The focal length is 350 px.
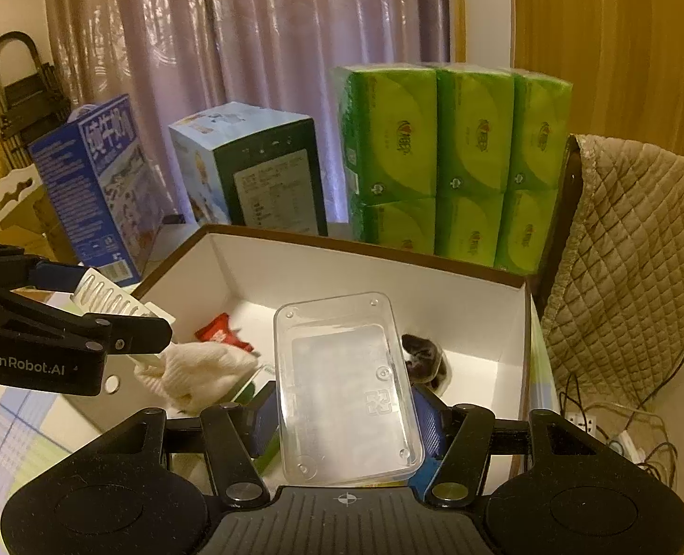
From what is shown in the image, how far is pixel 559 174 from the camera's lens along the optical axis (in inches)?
13.53

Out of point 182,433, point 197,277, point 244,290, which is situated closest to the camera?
point 182,433

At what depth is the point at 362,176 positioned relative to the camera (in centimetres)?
32.5

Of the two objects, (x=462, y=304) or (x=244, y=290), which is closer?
(x=462, y=304)

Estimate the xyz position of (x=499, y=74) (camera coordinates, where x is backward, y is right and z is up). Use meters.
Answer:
(-0.271, 0.148, 0.198)

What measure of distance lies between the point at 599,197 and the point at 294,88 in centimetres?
113.7

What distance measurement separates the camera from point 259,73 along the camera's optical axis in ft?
3.82

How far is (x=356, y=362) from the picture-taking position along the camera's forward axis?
12.7 cm

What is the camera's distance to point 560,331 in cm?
49.6

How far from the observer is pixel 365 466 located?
0.10 metres

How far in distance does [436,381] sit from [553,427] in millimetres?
253

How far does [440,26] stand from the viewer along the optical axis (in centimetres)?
92.4

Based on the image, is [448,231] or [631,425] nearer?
[448,231]

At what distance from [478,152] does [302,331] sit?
0.28 meters

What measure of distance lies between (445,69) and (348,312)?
26.2 centimetres

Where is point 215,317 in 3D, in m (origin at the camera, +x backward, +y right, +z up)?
(-0.418, -0.159, -0.048)

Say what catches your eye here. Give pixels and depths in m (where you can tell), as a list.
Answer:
- red packet [221,331]: 0.369 m
- clear plastic case [348,390]
- cream cloth [202,371]: 0.280 m

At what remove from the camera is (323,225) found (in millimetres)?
468
